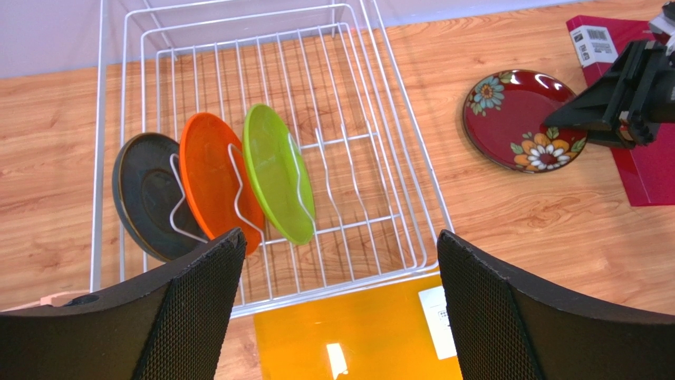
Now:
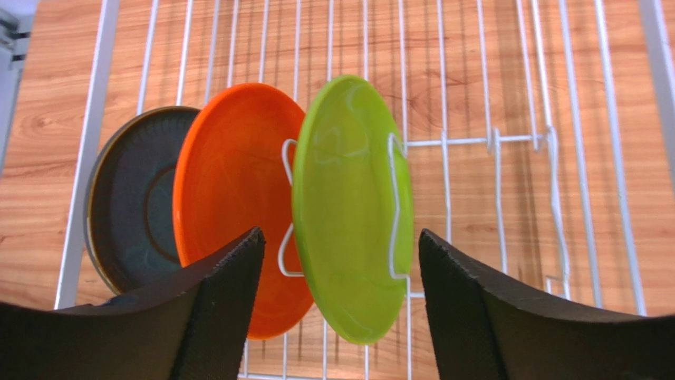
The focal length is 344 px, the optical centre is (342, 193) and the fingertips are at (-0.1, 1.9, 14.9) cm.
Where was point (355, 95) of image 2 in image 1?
[266, 117]
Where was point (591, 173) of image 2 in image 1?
[409, 152]
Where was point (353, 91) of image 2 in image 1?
[264, 114]
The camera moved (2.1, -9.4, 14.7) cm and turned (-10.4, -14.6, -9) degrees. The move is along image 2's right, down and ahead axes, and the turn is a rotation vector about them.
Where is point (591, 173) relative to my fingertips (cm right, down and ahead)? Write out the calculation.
Same point in image 1: (409, 152)
Lens distortion: small
Without the rotation = (409, 152) rotated by (10.4, 14.6, 9) degrees = (524, 100)
Disparity in y = 100 - 173 = -73 px
Pixels from centre = 100 - 193 = -93 px
Depth = (focal length * move down - pixels from centre * move ahead) / disparity = (344 * (-9.4) - (-93) * 14.7) / (-73) = (-3233.6 - (-1367.1)) / (-73) = -1866.5 / (-73) = 25.6 cm
Right of the camera ~ 18.9 cm
Down from the camera ~ -1.5 cm
Offset = (right, down, depth) - fingertips = (18.9, -1.5, 25.6) - (-0.1, 1.9, 14.9) = (19.0, -3.4, 10.7) cm
Between the fingers? no
